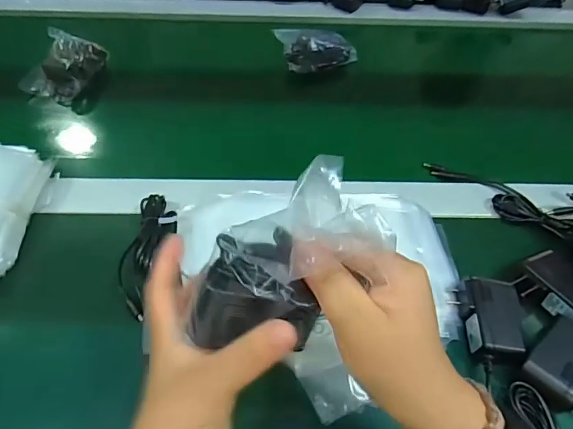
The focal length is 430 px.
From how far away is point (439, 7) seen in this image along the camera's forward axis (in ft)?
2.652

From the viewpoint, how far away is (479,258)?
0.485 m

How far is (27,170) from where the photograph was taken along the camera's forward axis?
45.6cm

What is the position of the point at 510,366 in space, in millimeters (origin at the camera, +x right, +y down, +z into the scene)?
(184, 124, 361)

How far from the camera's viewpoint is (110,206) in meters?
0.499

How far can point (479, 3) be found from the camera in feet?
2.614

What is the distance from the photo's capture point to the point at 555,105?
0.888m

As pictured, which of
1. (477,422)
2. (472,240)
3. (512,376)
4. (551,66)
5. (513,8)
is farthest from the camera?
(551,66)

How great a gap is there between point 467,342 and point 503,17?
0.681 m

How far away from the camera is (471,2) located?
0.796m

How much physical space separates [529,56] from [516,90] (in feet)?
0.257

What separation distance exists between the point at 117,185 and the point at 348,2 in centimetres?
54.5

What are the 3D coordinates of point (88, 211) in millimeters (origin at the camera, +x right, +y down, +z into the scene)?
(-226, -3, 483)

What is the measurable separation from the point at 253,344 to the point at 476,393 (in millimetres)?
122

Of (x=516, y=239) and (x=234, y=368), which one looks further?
(x=516, y=239)

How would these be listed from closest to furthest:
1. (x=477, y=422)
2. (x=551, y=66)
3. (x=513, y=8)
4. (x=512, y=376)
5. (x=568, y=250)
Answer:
(x=477, y=422), (x=512, y=376), (x=568, y=250), (x=513, y=8), (x=551, y=66)

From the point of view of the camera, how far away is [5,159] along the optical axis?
0.445 metres

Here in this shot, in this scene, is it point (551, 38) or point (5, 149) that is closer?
point (5, 149)

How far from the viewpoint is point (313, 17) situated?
786 millimetres

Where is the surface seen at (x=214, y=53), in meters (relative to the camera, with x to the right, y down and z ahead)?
(-0.141, -0.315, 0.828)

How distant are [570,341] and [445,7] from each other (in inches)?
26.39

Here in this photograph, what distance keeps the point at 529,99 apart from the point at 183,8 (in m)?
0.744

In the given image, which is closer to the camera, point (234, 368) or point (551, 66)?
point (234, 368)
